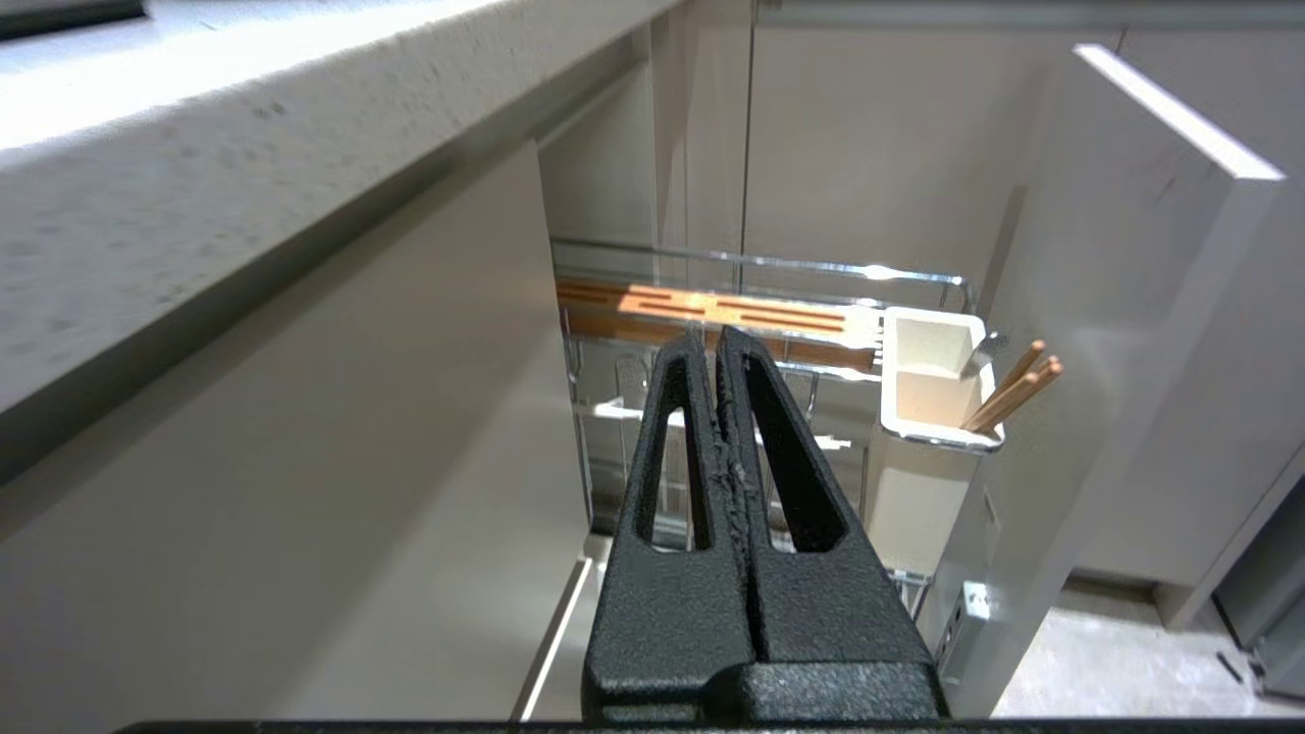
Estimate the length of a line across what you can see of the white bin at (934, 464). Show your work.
True span ≈ 22.0 cm
Edges: (922, 574), (951, 313)
Apparent span = √((951 - 922)² + (574 - 313)²) = 263 px
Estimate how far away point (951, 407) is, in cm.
50.1
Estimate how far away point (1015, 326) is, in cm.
58.3
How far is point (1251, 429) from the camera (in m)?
0.728
